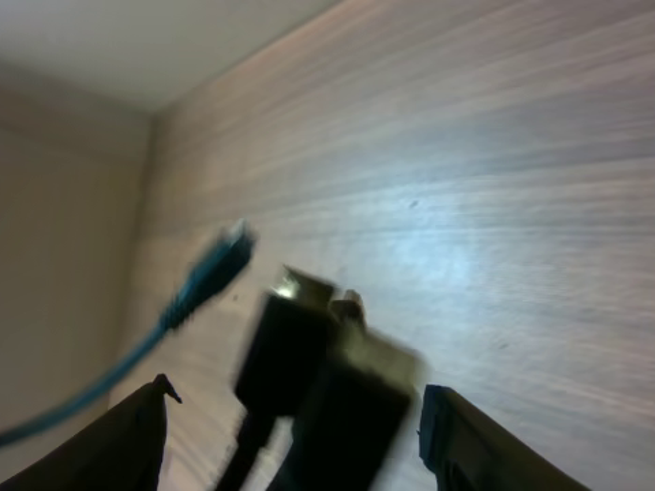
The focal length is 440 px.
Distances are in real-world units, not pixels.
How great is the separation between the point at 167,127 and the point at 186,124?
0.330ft

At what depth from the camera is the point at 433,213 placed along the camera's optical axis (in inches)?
14.82

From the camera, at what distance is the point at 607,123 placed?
0.950ft

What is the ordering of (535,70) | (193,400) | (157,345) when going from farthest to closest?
(157,345) → (193,400) → (535,70)

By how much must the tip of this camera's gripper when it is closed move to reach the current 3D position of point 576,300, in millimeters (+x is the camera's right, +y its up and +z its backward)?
(162, 0, -192)

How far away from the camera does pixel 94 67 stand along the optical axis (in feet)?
2.50

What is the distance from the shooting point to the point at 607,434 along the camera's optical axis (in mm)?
264

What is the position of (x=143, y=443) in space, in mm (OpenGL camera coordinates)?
(-34, -36, -79)

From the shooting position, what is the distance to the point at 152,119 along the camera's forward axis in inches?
37.58

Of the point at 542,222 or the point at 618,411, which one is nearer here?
the point at 618,411

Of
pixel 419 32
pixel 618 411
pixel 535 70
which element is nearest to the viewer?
pixel 618 411

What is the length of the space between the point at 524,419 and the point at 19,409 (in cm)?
89.9

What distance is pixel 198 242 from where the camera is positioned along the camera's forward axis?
0.70 meters

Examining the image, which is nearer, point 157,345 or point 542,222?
point 542,222

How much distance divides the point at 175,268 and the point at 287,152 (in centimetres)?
33.2

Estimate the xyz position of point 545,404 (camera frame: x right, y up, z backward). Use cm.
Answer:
(13.9, -10.2, -29.0)

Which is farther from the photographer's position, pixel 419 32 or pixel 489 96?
pixel 419 32

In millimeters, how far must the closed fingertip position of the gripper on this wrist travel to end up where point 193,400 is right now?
603

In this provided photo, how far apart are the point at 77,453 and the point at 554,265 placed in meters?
0.30

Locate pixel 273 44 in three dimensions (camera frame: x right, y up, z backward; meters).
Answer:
(-0.077, 0.285, -0.620)

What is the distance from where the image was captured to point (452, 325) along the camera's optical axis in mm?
347

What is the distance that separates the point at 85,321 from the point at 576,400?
88.5 cm

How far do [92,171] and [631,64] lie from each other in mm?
898

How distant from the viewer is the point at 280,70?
0.60 m

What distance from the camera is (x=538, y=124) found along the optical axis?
32.3 centimetres

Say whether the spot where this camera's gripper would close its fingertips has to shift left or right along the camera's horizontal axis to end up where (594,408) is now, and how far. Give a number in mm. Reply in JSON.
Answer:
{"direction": "right", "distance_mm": 164}

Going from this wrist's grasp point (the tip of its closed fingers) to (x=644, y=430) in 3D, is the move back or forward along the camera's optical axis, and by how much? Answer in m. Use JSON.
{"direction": "forward", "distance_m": 0.157}
